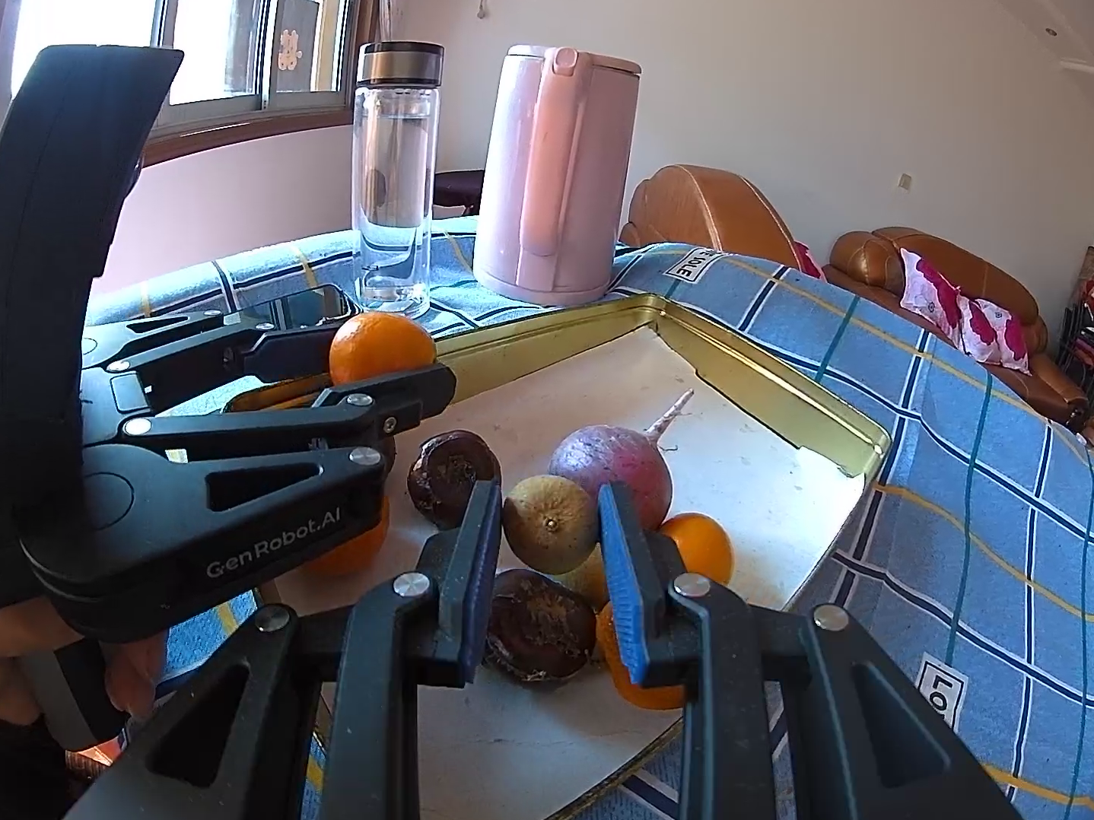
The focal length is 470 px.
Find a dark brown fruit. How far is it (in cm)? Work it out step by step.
Location: (453, 460)
Opposite edges: (417, 508), (483, 440)
Span in the image = sqrt((483 - 417)**2 + (508 - 440)**2) = 95 px
Physical span ~ 3.9 cm
Depth = focal length * physical span / span in the image = 470 * 3.9 / 95 = 19.3 cm
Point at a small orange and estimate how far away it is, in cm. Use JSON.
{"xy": [669, 697], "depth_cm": 11.0}
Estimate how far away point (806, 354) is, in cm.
33.2
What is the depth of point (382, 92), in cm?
26.7
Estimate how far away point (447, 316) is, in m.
0.362
